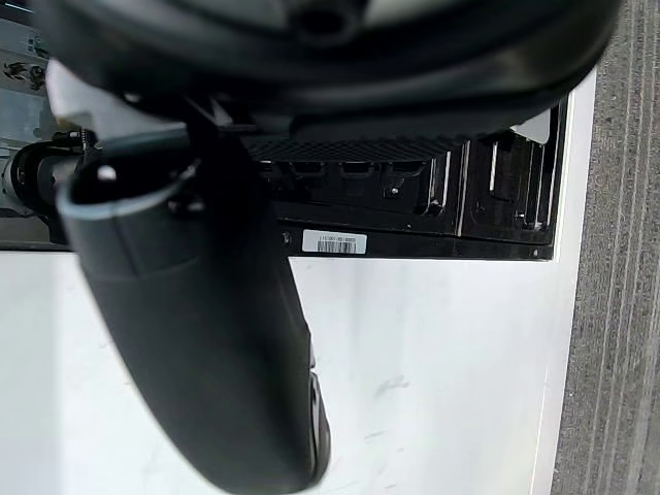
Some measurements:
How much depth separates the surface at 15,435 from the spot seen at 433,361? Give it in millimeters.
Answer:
The front-to-back separation from the surface at 15,435 back to the spot seen at 433,361 is 174mm.
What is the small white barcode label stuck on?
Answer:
A black strip or frame
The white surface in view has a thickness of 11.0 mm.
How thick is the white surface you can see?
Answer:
The white surface is 11.0 mm thick.
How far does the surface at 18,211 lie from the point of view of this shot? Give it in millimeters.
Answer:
The surface at 18,211 lies at roughly 124mm from the camera.
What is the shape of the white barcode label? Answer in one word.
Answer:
Rectangular
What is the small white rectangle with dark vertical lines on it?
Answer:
It is a barcode label.
